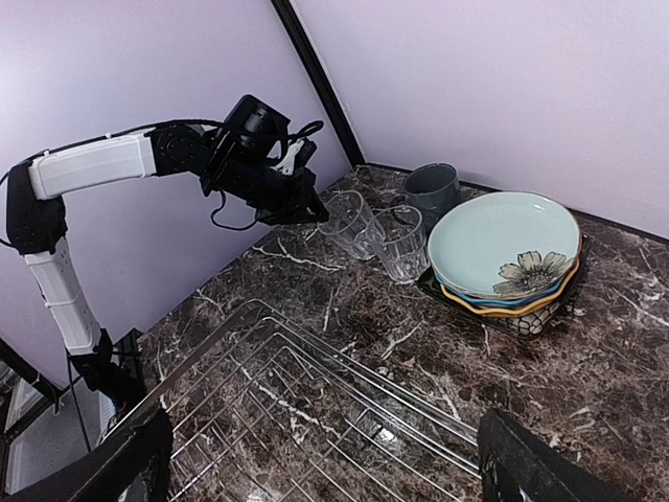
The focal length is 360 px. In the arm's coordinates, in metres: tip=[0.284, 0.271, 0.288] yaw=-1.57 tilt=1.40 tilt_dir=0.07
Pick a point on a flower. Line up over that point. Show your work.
Flower: pixel (533, 274)
Where the gripper would land: below the picture
Offset right in the picture ≈ 0.164 m
Offset up in the picture ≈ 0.231 m
Picture right, in the arm's axes = (cos(yaw), sin(yaw)) = (cos(-1.57), sin(-1.57)) = (0.001, -1.000)
Picture up, in the arm's axes = (-sin(yaw), cos(yaw)) = (1.000, 0.001)
Move = offset right × picture right + offset up × picture up = 0.164 × (0.001, -1.000) + 0.231 × (1.000, 0.001) = (0.231, -0.164) m
Goal = tip + move = (0.284, 0.271) + (0.231, -0.164) = (0.515, 0.107) m
Length of the move = √(0.231² + (-0.164)²) = 0.283 m
Lined up before the move (within 0.02 m)? 0.283 ≥ 0.02, so no
